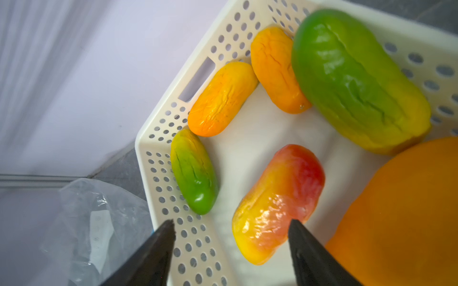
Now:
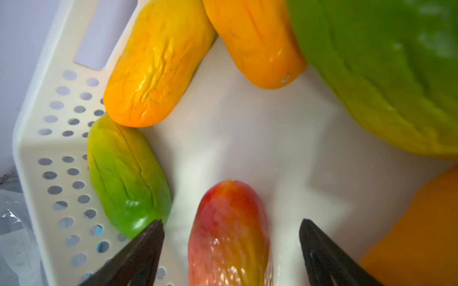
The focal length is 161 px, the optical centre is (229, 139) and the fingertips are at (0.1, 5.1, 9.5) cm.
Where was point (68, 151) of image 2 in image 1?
[159, 150]
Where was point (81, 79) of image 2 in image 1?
[178, 107]
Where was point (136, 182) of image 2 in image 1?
[200, 169]
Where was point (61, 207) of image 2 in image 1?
[156, 180]
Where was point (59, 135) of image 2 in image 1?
[157, 139]
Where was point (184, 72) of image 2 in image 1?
[237, 104]
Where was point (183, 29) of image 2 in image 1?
[240, 81]
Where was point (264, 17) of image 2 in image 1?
[289, 76]
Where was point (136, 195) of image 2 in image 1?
[200, 177]
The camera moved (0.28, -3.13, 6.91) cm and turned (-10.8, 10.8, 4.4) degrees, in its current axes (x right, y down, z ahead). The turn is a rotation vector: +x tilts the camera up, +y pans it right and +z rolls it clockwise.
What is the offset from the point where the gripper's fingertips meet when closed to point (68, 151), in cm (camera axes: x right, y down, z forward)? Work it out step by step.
Same point in image 1: (159, 150)
Lens distortion: small
With the camera's turn undone = (159, 150) rotated by (10.8, -10.8, -4.4) degrees = (119, 126)
Parallax in x = 119 - 68 = 51 px
Pixels from centre = 119 - 229 = -110 px
Depth = (focal length * move right - pixels from centre * move ahead) / parallax = (161 * 0.28 - (-110) * 6.91) / 51 = (45.08 - (-760.1)) / 51 = 805.18 / 51 = 15.8 cm
Right of the camera = (x - centre x) * depth / focal length = (68 - 229) * 15.8 / 161 = -15.8 cm
Down from the camera = (y - centre y) * depth / focal length = (151 - 139) * 15.8 / 161 = 1.2 cm
From the fingertips = (right, down, depth) - fingertips = (-15.8, 1.2, 15.8) - (0.1, 5.1, 9.5) = (-15.9, -3.9, 6.3) cm
Would closing now pinch that exact spot? no
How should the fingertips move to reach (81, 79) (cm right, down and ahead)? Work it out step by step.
Same point in image 1: (178, 107)
Lens distortion: small
With the camera's turn undone = (178, 107) rotated by (10.8, -10.8, -4.4) degrees = (134, 75)
Parallax in x = 134 - 81 = 53 px
Pixels from centre = 134 - 229 = -95 px
Depth = (focal length * move right - pixels from centre * move ahead) / parallax = (161 * 0.28 - (-95) * 6.91) / 53 = (45.08 - (-656.45)) / 53 = 701.53 / 53 = 13.2 cm
Right of the camera ≈ -12.2 cm
Down from the camera ≈ -4.6 cm
From the fingertips = (right, down, depth) - fingertips = (-12.2, -4.6, 13.2) - (0.1, 5.1, 9.5) = (-12.3, -9.7, 3.7) cm
Would closing now pinch that exact spot? no
